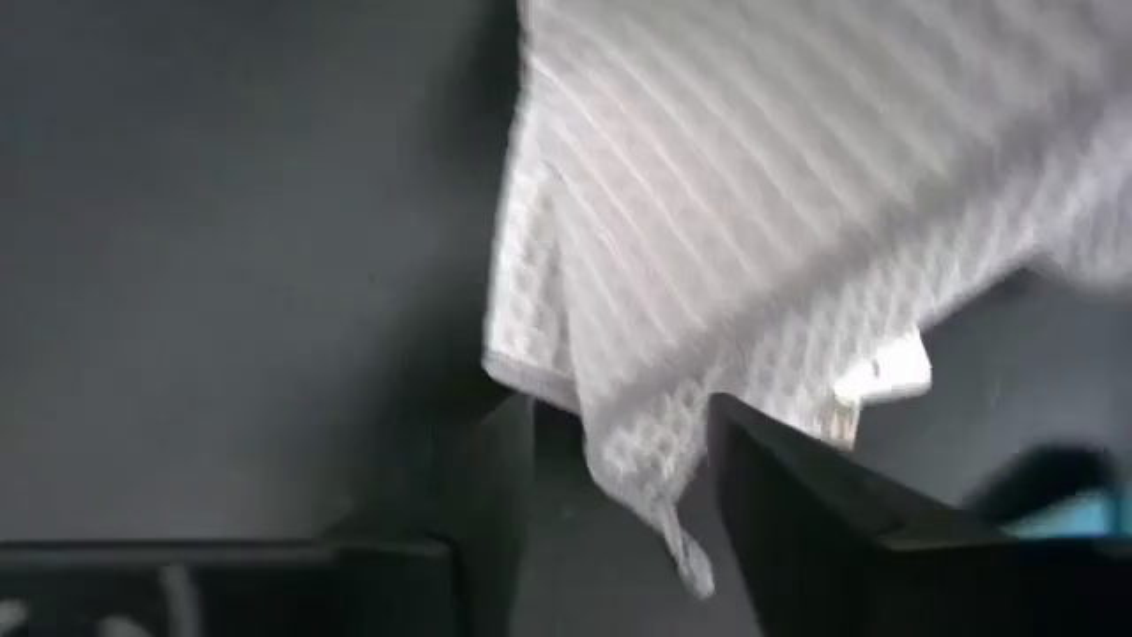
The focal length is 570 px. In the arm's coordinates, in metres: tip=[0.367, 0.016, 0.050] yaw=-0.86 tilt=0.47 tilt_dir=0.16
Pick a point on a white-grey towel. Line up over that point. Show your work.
White-grey towel: at (800, 161)
Spot straight below the gripper: (577, 406)
Error right in the picture ≈ 0.054 m
Error up in the picture ≈ 0.060 m
Picture right, in the arm's axes = (cos(yaw), sin(yaw)) = (cos(-0.86), sin(-0.86)) = (0.652, -0.758)
Picture up, in the arm's axes = (-sin(yaw), cos(yaw)) = (0.758, 0.652)
Move = error right × picture right + error up × picture up = 0.054 × (0.652, -0.758) + 0.060 × (0.758, 0.652) = (0.081, -0.002) m
New position = tip + move = (0.367, 0.016) + (0.081, -0.002) = (0.448, 0.014) m
Length of the move = √(0.081² + (-0.002)²) = 0.081 m
Lined up already (within 0.02 m)? 0.081 ≥ 0.02, so no
